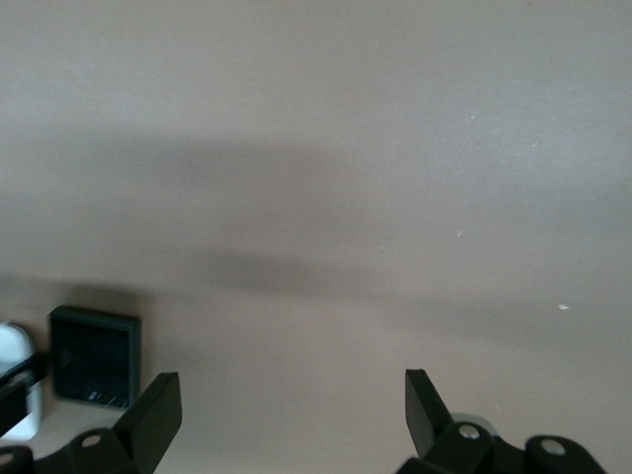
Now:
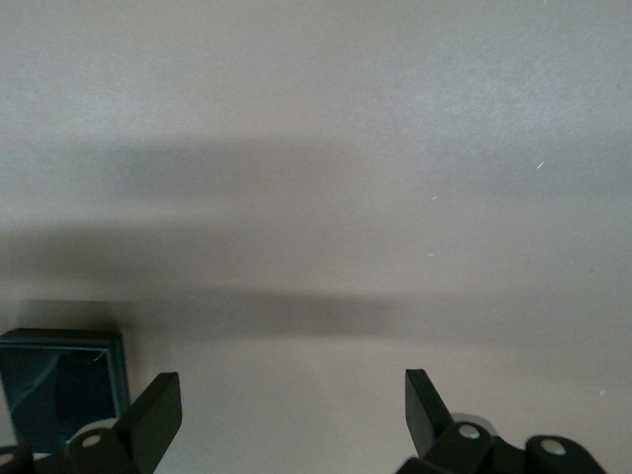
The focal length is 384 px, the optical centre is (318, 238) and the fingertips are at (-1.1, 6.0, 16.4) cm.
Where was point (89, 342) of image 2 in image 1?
[116, 322]
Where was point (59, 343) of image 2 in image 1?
[94, 320]
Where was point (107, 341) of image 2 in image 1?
[130, 322]
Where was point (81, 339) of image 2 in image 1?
[110, 319]
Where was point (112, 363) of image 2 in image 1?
[132, 343]
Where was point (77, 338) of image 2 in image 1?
[107, 317]
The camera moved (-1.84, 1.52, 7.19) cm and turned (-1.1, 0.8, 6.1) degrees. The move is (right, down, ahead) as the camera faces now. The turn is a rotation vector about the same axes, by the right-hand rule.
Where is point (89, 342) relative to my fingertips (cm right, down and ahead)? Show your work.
Match in image 1: (116, 322)
Lens distortion: small
With the camera's turn undone = (116, 322) rotated by (1.1, -0.8, -6.1) degrees = (120, 336)
Disparity in x = 120 − 89 = 31 px
Pixels from centre = 120 − 318 = -198 px
Depth = (focal length × move right − pixels from centre × move ahead) ÷ disparity = (384 × (-1.84) − (-198) × 7.19) ÷ 31 = (-706.56 − (-1423.62)) ÷ 31 = 717.06 ÷ 31 = 23.1 cm
Right of the camera ≈ -14.0 cm
Down from the camera ≈ 6.3 cm
Offset = (right, down, depth) − fingertips = (-14.0, 6.3, 23.1) − (-1.1, 6.0, 16.4) = (-12.9, 0.3, 6.7) cm
Is that point where the fingertips would close? no
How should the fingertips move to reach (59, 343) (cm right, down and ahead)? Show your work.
Match in image 1: (94, 320)
Lens distortion: small
With the camera's turn undone = (94, 320) rotated by (1.1, -0.8, -6.1) degrees = (97, 337)
Disparity in x = 97 − 59 = 38 px
Pixels from centre = 97 − 318 = -221 px
Depth = (focal length × move right − pixels from centre × move ahead) ÷ disparity = (384 × (-1.84) − (-221) × 7.19) ÷ 38 = (-706.56 − (-1588.99)) ÷ 38 = 882.43 ÷ 38 = 23.2 cm
Right of the camera ≈ -15.9 cm
Down from the camera ≈ 6.4 cm
Offset = (right, down, depth) − fingertips = (-15.9, 6.4, 23.2) − (-1.1, 6.0, 16.4) = (-14.8, 0.4, 6.8) cm
Is that point where the fingertips would close? no
